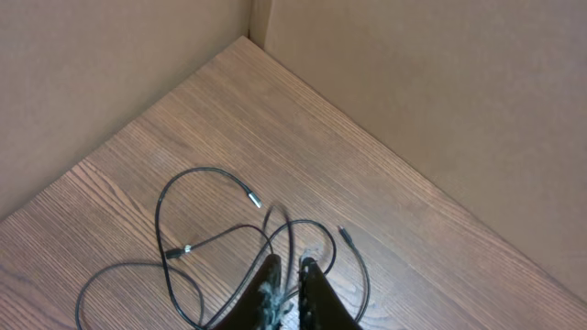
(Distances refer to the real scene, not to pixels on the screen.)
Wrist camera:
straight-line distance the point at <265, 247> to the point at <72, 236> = 28.4 cm
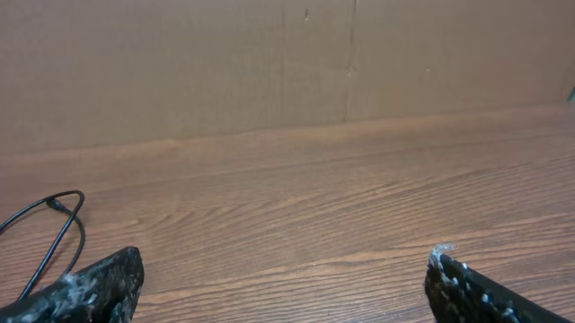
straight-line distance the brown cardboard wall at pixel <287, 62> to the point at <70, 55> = 38.1 cm
